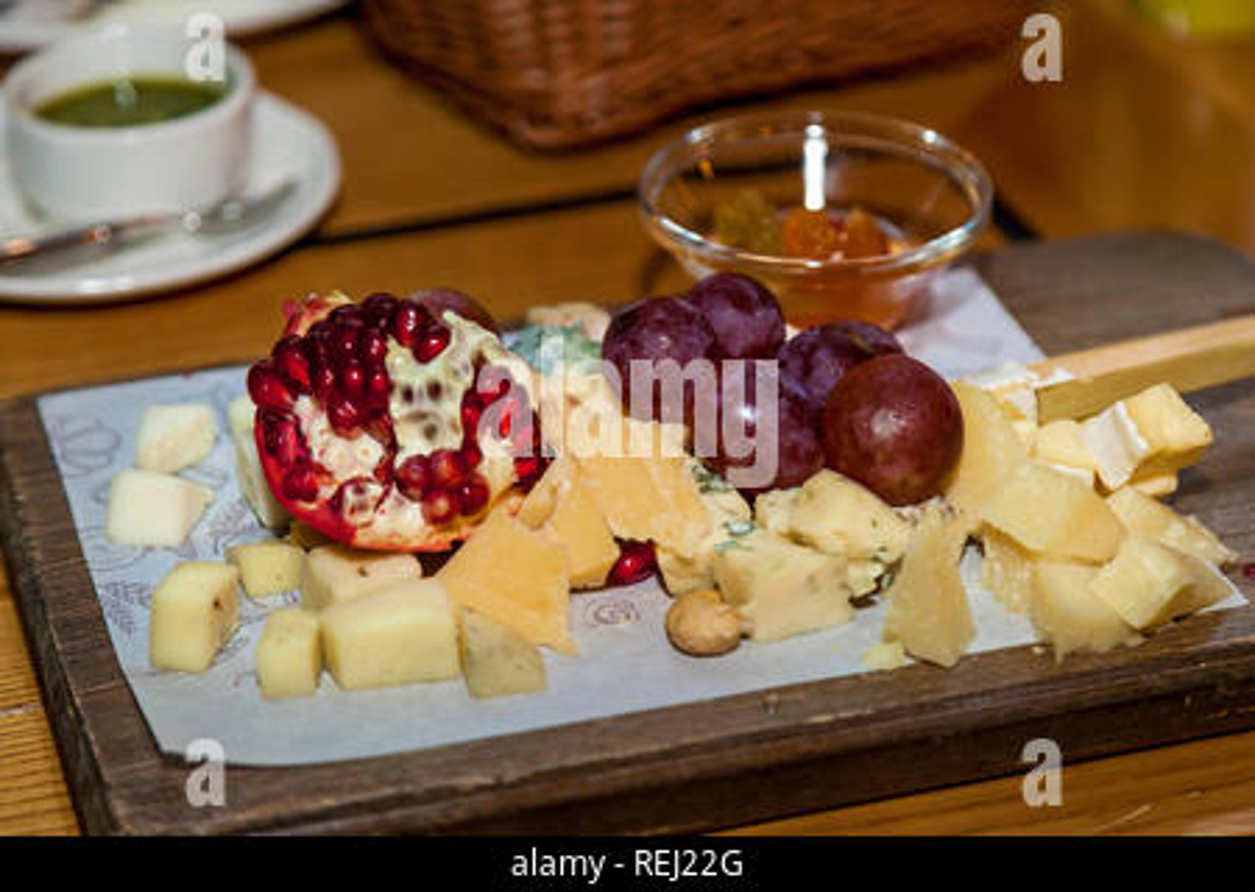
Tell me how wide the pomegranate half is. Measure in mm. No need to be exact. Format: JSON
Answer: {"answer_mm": 65}
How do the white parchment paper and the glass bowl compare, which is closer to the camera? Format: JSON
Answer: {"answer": "white parchment paper"}
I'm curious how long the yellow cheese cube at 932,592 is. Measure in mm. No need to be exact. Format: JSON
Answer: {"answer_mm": 32}
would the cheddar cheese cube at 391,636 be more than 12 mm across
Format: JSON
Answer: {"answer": true}
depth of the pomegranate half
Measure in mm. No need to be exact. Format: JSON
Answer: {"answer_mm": 524}
